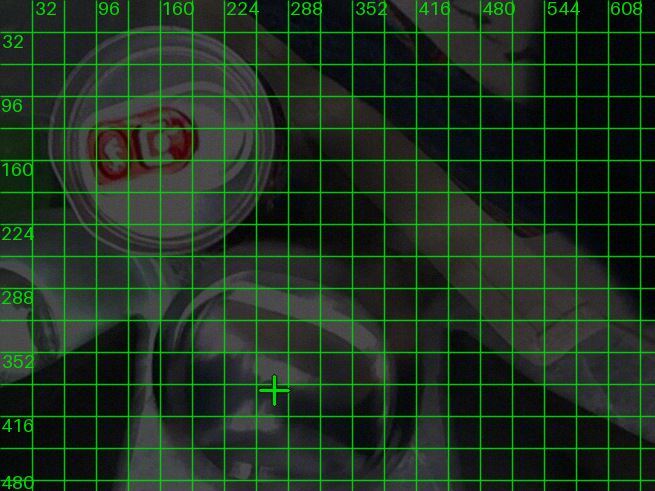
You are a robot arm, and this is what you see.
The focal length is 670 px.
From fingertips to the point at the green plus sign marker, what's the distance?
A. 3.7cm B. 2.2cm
B. 2.2cm
